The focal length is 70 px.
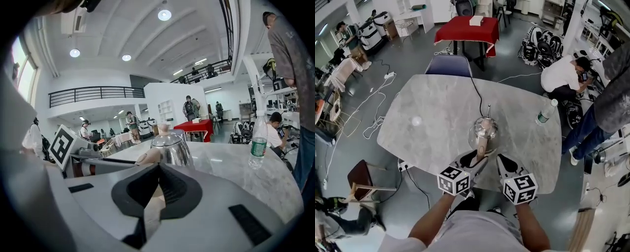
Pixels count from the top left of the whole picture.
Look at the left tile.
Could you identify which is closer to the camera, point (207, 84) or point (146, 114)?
point (207, 84)

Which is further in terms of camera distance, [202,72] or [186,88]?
[202,72]

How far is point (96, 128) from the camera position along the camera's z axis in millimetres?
5067

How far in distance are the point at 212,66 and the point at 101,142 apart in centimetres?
661.7

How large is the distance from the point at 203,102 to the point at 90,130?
25.501 feet

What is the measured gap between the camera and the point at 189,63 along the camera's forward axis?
5347 mm

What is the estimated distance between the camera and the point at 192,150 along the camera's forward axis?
1.552ft

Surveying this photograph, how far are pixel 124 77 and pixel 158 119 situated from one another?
3.756 m

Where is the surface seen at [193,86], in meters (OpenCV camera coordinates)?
(1.609, -1.854, 2.984)

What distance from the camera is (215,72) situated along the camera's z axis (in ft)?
10.521

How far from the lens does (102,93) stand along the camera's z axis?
11.413 feet

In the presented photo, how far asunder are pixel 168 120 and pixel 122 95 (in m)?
3.287

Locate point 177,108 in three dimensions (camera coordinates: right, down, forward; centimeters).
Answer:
(96.2, -88.2, 357.7)

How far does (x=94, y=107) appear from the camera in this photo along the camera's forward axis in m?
3.072

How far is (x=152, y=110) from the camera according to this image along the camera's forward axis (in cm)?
466.8

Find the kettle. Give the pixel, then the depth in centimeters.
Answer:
(171, 148), 19.2 centimeters

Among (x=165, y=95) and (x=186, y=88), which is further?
(x=165, y=95)

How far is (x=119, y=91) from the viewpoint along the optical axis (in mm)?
4128
